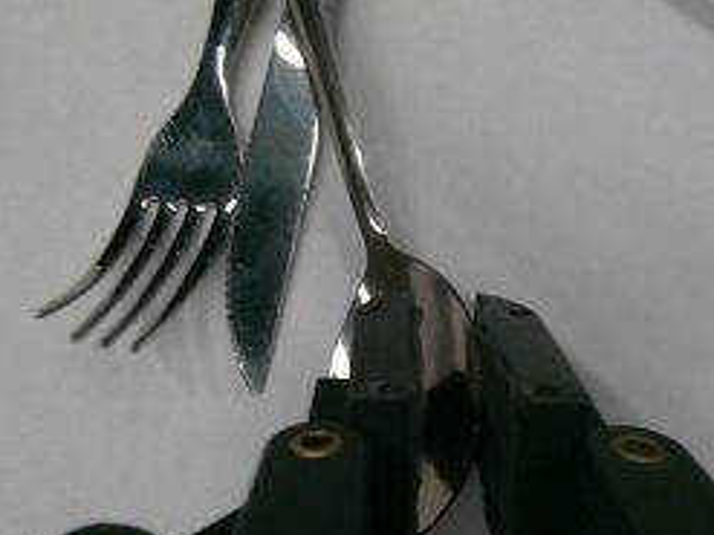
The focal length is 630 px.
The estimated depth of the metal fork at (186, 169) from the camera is 13.9 centimeters.
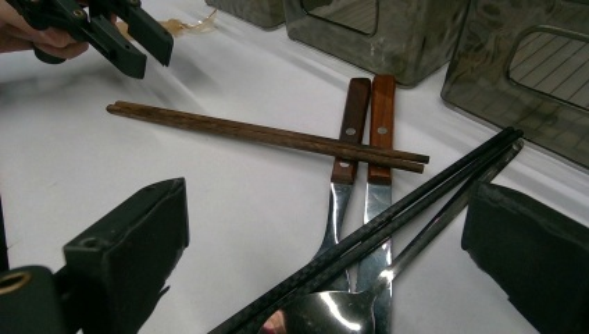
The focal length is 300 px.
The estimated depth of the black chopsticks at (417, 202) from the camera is 15.6 centimeters.
